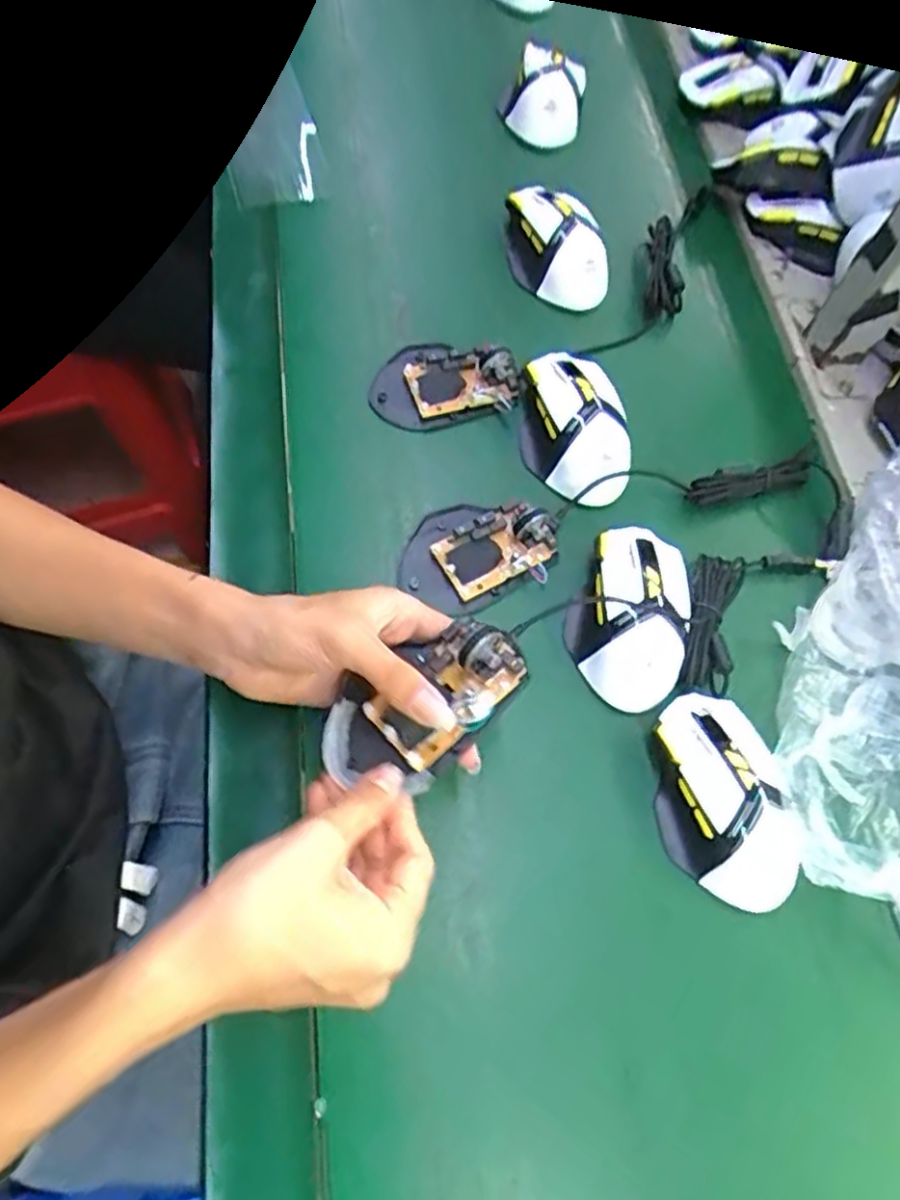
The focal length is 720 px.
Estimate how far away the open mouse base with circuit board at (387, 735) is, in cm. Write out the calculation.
Edge pixels: (493, 625), (340, 786)
True size ≈ 11.2 cm
Size in pixels = sqrt((493 - 340)^2 + (786 - 625)^2) = 222 px
Depth = focal length * true size / size in pixels = 720 * 11.2 / 222 = 36.3 cm
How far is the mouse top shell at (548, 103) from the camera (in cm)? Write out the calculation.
Edge pixels: (565, 54), (528, 147)
True size ≈ 8.8 cm
Size in pixels = sqrt((565 - 528)^2 + (147 - 54)^2) = 100 px
Depth = focal length * true size / size in pixels = 720 * 8.8 / 100 = 63.4 cm
